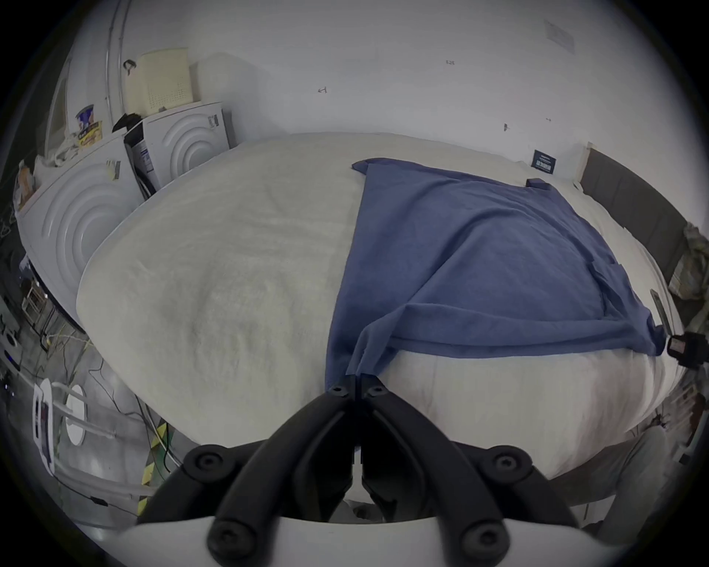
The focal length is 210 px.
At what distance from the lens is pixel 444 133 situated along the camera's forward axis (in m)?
0.851

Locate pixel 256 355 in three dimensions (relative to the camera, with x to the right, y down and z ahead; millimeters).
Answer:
(-79, 57, 150)

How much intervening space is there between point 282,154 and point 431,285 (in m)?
0.609

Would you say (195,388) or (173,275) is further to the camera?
(173,275)

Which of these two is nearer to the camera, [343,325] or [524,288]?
[343,325]

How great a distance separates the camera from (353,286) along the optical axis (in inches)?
7.35

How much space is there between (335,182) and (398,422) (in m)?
0.379

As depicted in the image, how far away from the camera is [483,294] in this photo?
18.2 cm

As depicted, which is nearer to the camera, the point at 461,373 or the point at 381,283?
the point at 461,373

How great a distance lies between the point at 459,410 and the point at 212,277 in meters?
0.269

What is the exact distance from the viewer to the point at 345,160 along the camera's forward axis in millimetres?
455

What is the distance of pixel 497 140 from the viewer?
788mm

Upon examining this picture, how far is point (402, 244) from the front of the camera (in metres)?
0.228

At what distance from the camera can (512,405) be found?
0.117 metres

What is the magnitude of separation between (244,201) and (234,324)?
0.257 metres

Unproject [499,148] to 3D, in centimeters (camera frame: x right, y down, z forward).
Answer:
(79.0, -74.3, 81.2)

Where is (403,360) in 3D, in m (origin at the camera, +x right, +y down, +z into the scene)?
(0.037, 0.058, 0.151)

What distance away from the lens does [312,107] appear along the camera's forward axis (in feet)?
2.862

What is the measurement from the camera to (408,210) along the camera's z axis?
0.891 feet

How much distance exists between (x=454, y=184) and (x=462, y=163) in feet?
0.882

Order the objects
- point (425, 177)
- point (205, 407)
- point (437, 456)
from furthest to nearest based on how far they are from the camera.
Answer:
point (425, 177), point (205, 407), point (437, 456)

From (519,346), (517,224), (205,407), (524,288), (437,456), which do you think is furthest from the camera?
(517,224)

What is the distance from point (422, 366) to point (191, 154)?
1.262 metres
